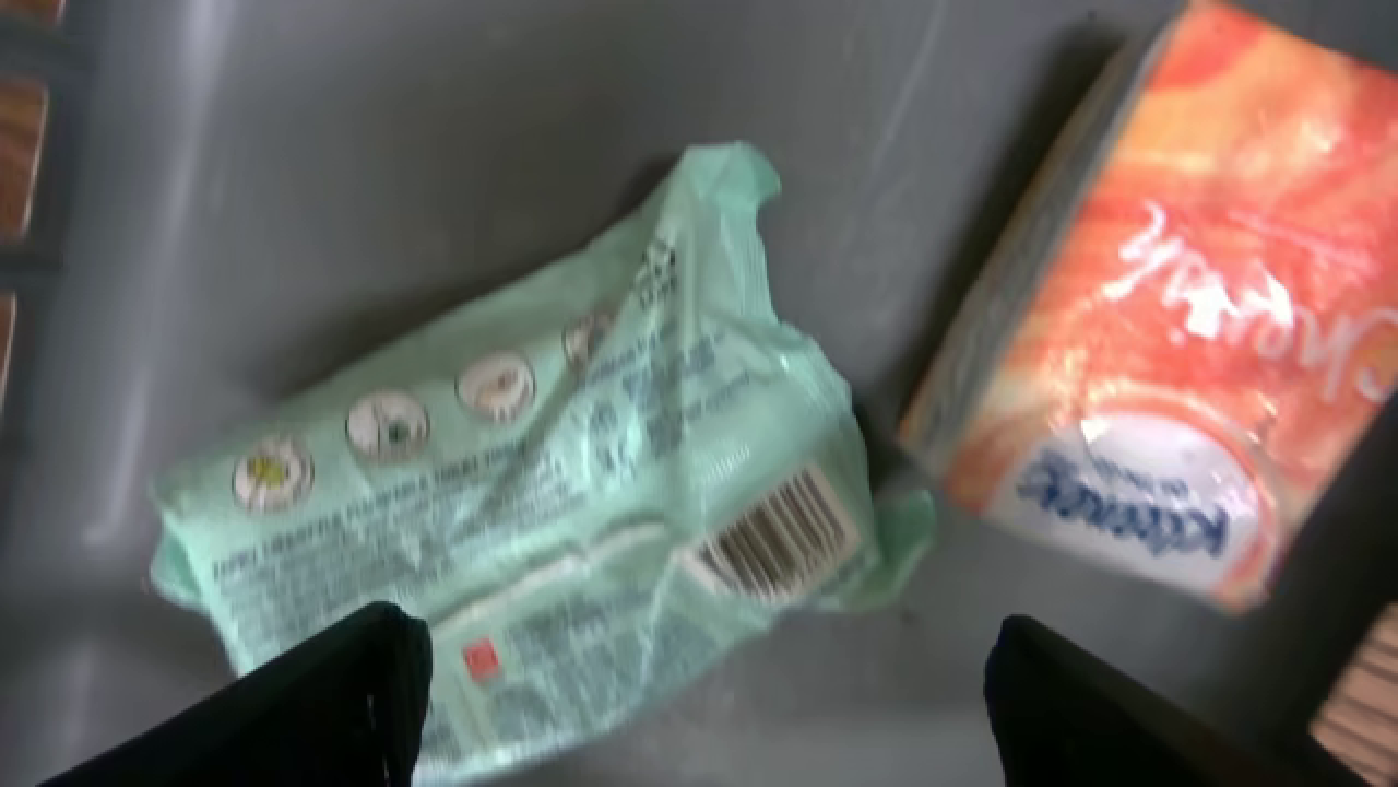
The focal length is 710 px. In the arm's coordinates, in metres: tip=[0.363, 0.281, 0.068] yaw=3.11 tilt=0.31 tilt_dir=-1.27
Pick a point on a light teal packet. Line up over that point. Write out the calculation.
Light teal packet: at (571, 477)
Going straight down, the gripper lands at: (707, 592)
Offset right in the picture ≈ -0.023 m
Offset up in the picture ≈ 0.017 m
Picture right, in the arm's axes = (cos(yaw), sin(yaw)) = (cos(3.11), sin(3.11)) = (-1.000, 0.032)
Picture up, in the arm's axes = (-sin(yaw), cos(yaw)) = (-0.032, -1.000)
Move = offset right × picture right + offset up × picture up = -0.023 × (-1.000, 0.032) + 0.017 × (-0.032, -1.000) = (0.022, -0.018) m
Goal = tip + move = (0.363, 0.281) + (0.022, -0.018) = (0.385, 0.263) m
Distance to move = √(0.022² + (-0.018)²) = 0.028 m
Already lined up (within 0.02 m)? 0.028 ≥ 0.02, so no
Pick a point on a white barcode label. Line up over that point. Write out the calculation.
White barcode label: at (769, 558)
Going straight down, the gripper lands at: (707, 592)
Offset right in the picture ≈ 0.010 m
Offset up in the picture ≈ 0.005 m
Picture right, in the arm's axes = (cos(yaw), sin(yaw)) = (cos(3.11), sin(3.11)) = (-1.000, 0.032)
Picture up, in the arm's axes = (-sin(yaw), cos(yaw)) = (-0.032, -1.000)
Move = offset right × picture right + offset up × picture up = 0.010 × (-1.000, 0.032) + 0.005 × (-0.032, -1.000) = (-0.010, -0.005) m
Goal = tip + move = (0.363, 0.281) + (-0.010, -0.005) = (0.353, 0.276) m
Distance to move = √((-0.010)² + (-0.005)²) = 0.011 m
Already lined up (within 0.02 m)? 0.011 < 0.02, so yes
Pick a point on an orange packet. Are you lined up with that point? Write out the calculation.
Orange packet: at (1158, 385)
Going straight down, the gripper lands at: (707, 592)
Offset right in the picture ≈ 0.063 m
Offset up in the picture ≈ 0.034 m
Picture right, in the arm's axes = (cos(yaw), sin(yaw)) = (cos(3.11), sin(3.11)) = (-1.000, 0.032)
Picture up, in the arm's axes = (-sin(yaw), cos(yaw)) = (-0.032, -1.000)
Move = offset right × picture right + offset up × picture up = 0.063 × (-1.000, 0.032) + 0.034 × (-0.032, -1.000) = (-0.064, -0.032) m
Goal = tip + move = (0.363, 0.281) + (-0.064, -0.032) = (0.299, 0.249) m
Distance to move = √((-0.064)² + (-0.032)²) = 0.072 m
Lined up (within 0.02 m)? 0.072 ≥ 0.02, so no
